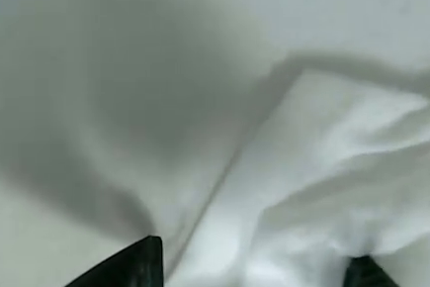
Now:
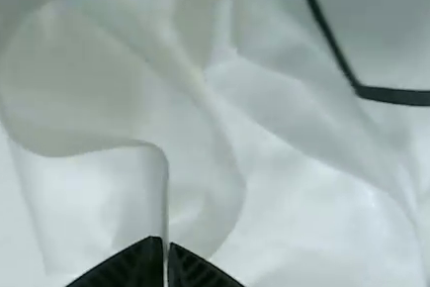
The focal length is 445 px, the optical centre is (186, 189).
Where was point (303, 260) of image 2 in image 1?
out of view
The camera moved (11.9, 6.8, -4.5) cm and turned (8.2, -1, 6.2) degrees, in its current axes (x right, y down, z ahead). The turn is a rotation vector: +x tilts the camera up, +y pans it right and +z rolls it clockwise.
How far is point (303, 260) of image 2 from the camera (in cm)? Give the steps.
Same point in image 1: out of view, so can't triangulate
Estimated depth ≈ 15.3 cm
